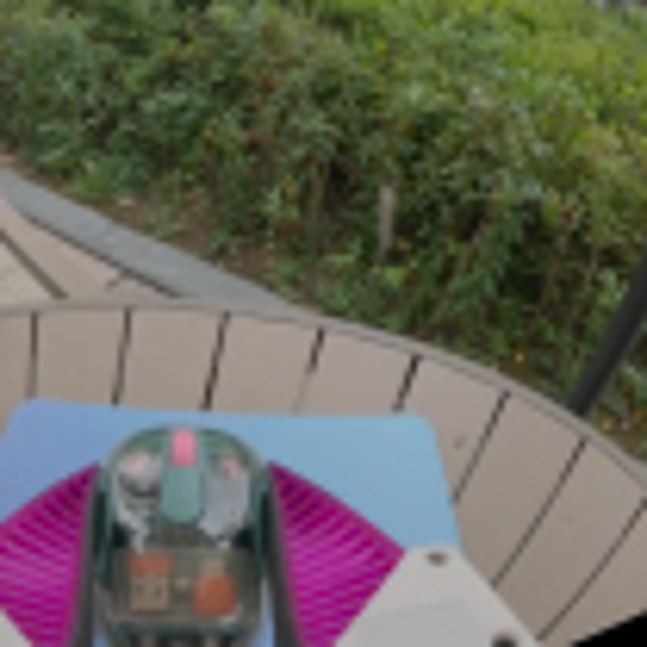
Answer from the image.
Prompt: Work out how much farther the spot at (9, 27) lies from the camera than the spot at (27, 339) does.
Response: 1.40 m

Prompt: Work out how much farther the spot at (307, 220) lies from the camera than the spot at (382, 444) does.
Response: 1.33 m

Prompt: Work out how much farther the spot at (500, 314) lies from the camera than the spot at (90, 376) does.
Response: 1.13 m

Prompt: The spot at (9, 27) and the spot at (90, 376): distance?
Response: 2.20 m

